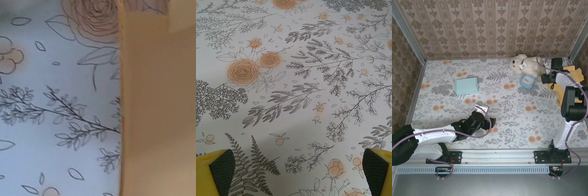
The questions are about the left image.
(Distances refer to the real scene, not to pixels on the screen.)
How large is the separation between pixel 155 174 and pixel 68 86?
5.7 cm

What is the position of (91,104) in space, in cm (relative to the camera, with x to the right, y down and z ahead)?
(-0.3, 0.3, 16.6)

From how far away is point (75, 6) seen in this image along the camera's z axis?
0.171 metres

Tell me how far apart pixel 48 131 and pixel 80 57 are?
0.125 feet

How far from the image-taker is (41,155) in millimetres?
162

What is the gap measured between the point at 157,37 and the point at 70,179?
7.6 cm

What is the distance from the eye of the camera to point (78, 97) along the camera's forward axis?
0.545 feet

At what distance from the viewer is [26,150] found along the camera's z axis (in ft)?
0.529

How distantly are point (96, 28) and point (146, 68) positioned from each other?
0.110 ft

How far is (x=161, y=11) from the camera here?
17.5 centimetres

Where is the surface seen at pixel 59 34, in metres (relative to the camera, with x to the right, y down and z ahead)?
(-0.018, -0.030, 0.168)

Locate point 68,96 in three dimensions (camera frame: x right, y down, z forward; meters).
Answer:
(-0.014, -0.001, 0.166)

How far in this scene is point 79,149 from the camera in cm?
16.4

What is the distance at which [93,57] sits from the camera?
16.9 cm

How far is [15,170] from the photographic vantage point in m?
0.160

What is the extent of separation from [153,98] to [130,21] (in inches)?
1.43

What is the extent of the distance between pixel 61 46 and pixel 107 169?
0.062 metres

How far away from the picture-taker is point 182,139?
0.157 metres
